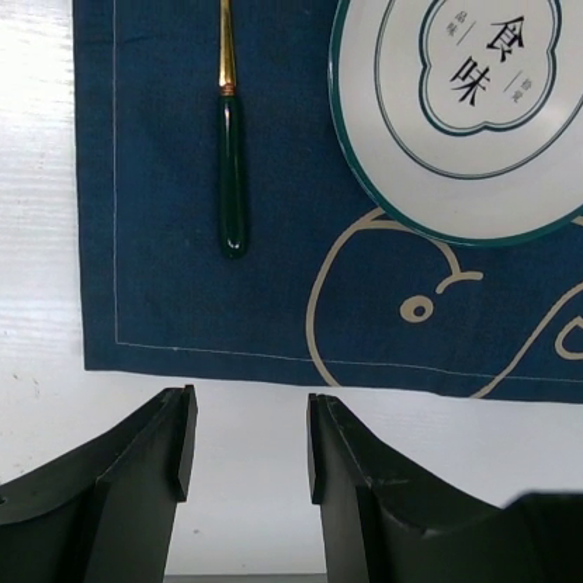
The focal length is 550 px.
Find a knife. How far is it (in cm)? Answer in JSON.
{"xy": [233, 207], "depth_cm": 29.3}
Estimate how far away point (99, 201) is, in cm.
28.9
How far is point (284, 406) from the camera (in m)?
0.361
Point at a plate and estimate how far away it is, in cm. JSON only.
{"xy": [489, 118], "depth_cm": 28.6}
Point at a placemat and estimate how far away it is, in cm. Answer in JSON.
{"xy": [343, 298], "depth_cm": 32.6}
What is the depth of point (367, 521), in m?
0.071
